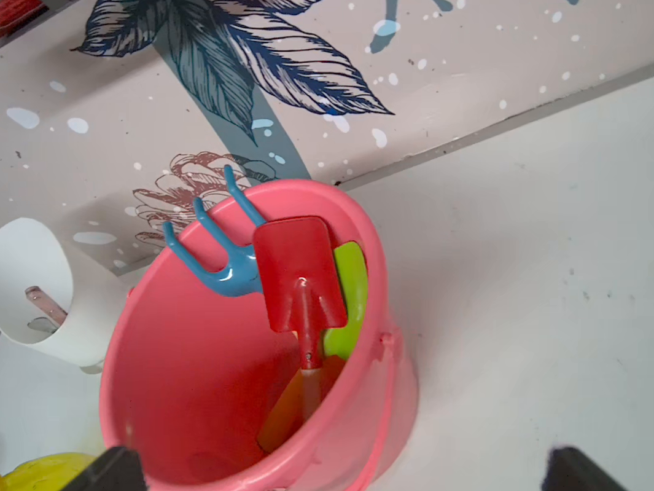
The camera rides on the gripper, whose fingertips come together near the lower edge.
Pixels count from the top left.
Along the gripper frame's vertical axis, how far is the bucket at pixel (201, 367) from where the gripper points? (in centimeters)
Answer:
down: 17.1 cm
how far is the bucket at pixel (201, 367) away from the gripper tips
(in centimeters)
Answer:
around 29.8 cm
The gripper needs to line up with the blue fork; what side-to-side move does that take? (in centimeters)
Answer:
left: 9.5 cm
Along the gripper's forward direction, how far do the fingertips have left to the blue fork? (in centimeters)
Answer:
around 23.0 cm
